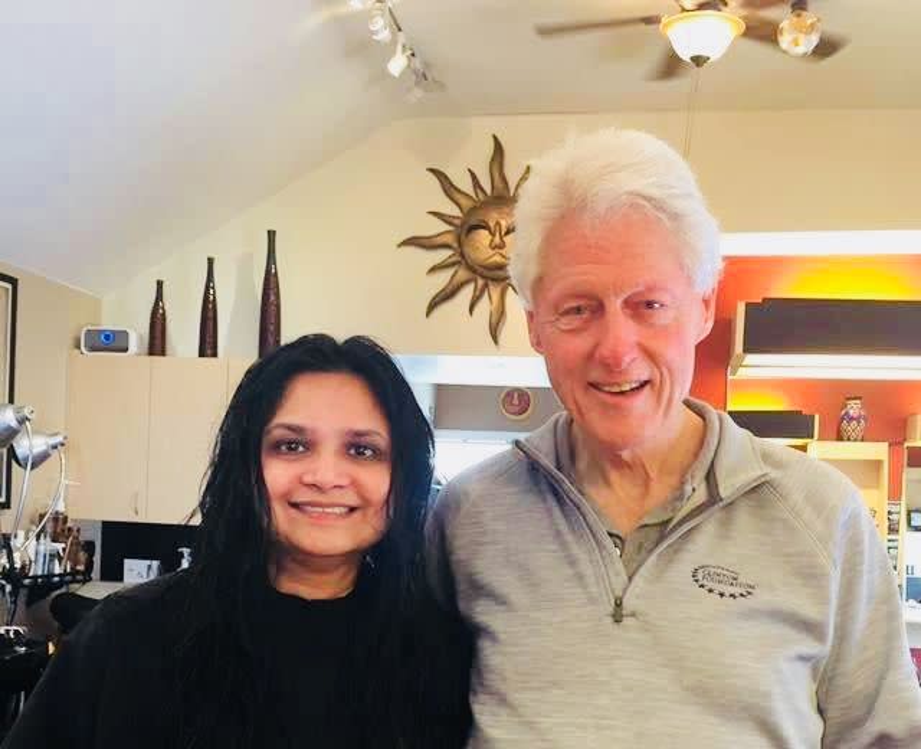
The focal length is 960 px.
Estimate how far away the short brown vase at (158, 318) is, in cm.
464.5
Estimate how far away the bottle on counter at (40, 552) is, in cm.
409.8
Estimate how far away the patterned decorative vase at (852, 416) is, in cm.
453.5
